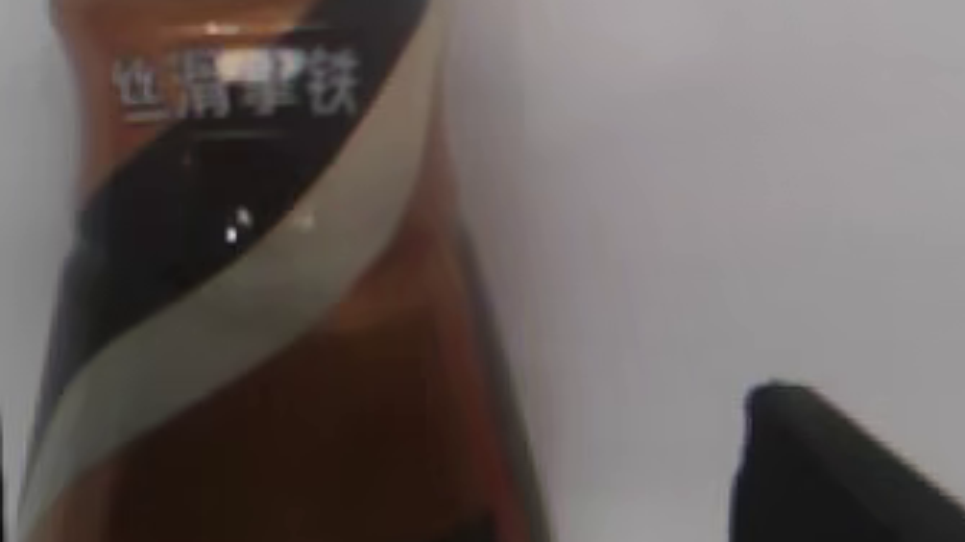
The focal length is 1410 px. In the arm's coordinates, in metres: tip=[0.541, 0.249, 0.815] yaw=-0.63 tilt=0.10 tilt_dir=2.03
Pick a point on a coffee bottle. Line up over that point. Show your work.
Coffee bottle: at (269, 422)
Going straight down, the gripper lands at: (367, 490)
Gap right in the picture ≈ -0.008 m
Gap up in the picture ≈ 0.007 m
Picture right, in the arm's axes = (cos(yaw), sin(yaw)) = (cos(-0.63), sin(-0.63)) = (0.808, -0.589)
Picture up, in the arm's axes = (-sin(yaw), cos(yaw)) = (0.589, 0.808)
Move = gap right × picture right + gap up × picture up = -0.008 × (0.808, -0.589) + 0.007 × (0.589, 0.808) = (-0.002, 0.010) m
New position = tip + move = (0.541, 0.249) + (-0.002, 0.010) = (0.539, 0.259) m
Distance to move = √((-0.002)² + 0.010²) = 0.010 m
Lined up before moving (within 0.02 m)? 0.010 < 0.02, so yes
